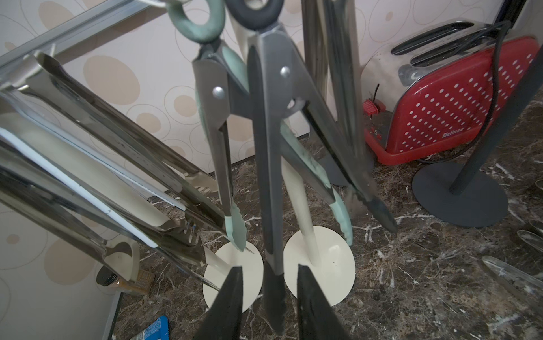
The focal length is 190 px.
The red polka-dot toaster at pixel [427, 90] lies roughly 396mm from the fingertips.
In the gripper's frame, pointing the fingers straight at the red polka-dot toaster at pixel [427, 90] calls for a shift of 270mm to the right and 55mm up.
